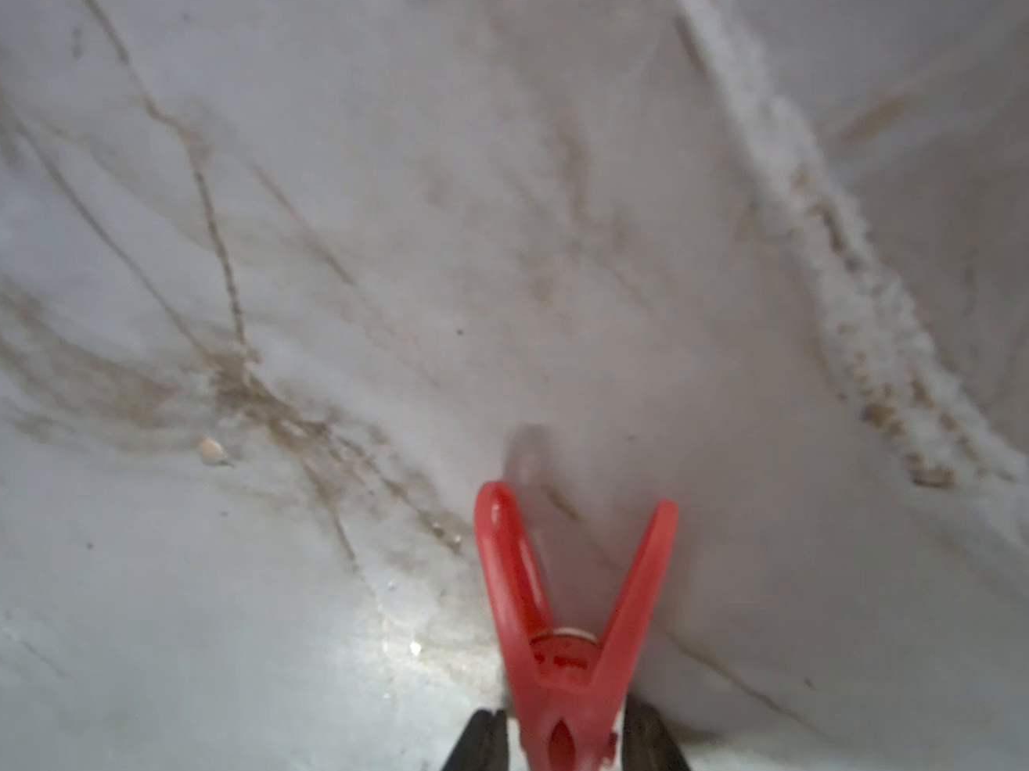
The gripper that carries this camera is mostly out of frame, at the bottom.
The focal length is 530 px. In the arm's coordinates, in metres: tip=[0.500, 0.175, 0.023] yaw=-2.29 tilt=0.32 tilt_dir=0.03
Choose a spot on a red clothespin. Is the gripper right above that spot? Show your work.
Red clothespin: pixel (560, 675)
Spot straight below the gripper: (571, 736)
Offset right in the picture ~ 0.000 m
Offset up in the picture ~ 0.018 m
Picture right, in the arm's axes = (cos(yaw), sin(yaw)) = (cos(-2.29), sin(-2.29)) = (-0.659, -0.752)
Picture up, in the arm's axes = (-sin(yaw), cos(yaw)) = (0.752, -0.659)
Move = offset right * picture right + offset up * picture up = 0.000 * (-0.659, -0.752) + 0.018 * (0.752, -0.659) = (0.014, -0.012) m
Target = tip + move = (0.500, 0.175) + (0.014, -0.012) = (0.514, 0.163) m
Distance to move = sqrt(0.014**2 + (-0.012)**2) = 0.018 m
Lined up (within 0.02 m)? 0.018 < 0.02, so yes
